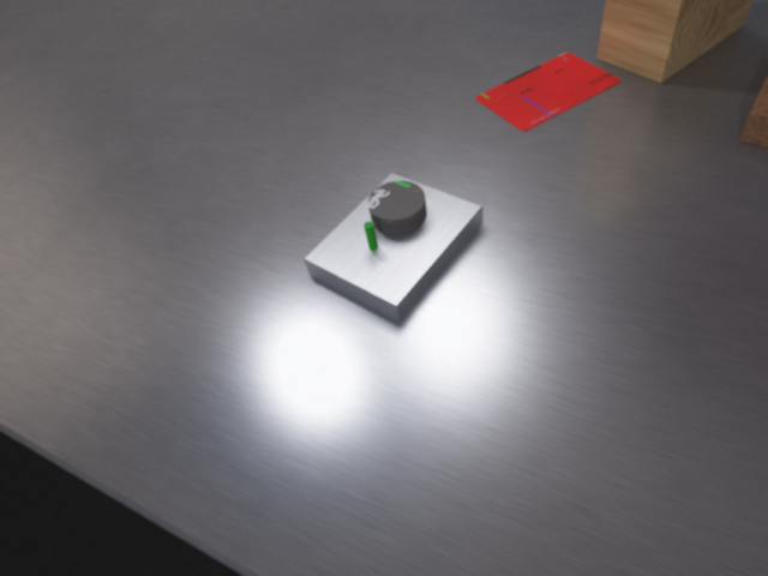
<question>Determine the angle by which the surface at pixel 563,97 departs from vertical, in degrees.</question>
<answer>90</answer>
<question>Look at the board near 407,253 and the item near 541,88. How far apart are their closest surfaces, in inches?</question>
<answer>3.4</answer>
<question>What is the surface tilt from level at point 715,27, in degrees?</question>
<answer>90</answer>
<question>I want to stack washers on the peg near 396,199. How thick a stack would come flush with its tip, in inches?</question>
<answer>0.5</answer>
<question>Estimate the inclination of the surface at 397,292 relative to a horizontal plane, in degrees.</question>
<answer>1</answer>
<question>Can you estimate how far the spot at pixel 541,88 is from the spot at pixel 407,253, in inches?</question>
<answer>7.3</answer>
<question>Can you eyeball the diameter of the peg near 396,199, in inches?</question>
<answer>1.2</answer>
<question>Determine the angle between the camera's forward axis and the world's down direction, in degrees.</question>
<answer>40</answer>
